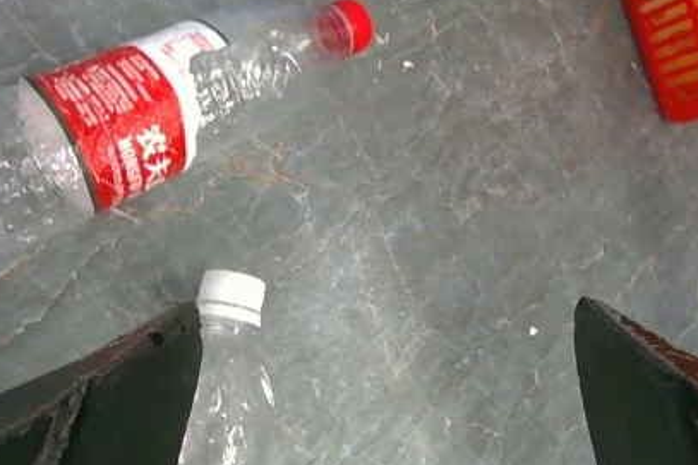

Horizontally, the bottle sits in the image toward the left.
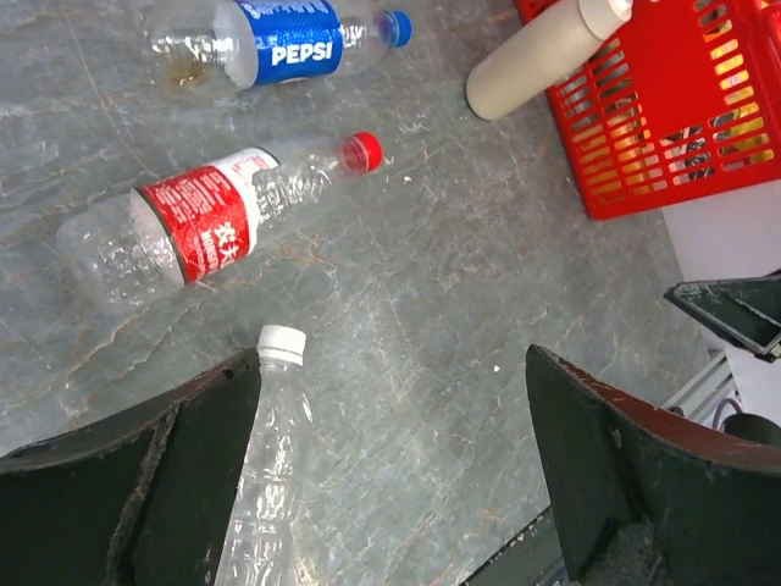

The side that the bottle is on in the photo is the left.
